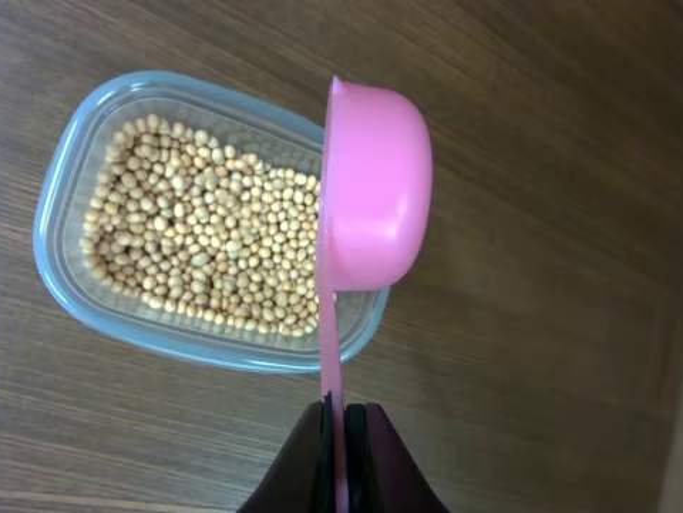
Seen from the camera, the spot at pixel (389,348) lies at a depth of 32 cm.
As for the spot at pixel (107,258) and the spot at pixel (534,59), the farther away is the spot at pixel (534,59).
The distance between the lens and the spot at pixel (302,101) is 29 cm.
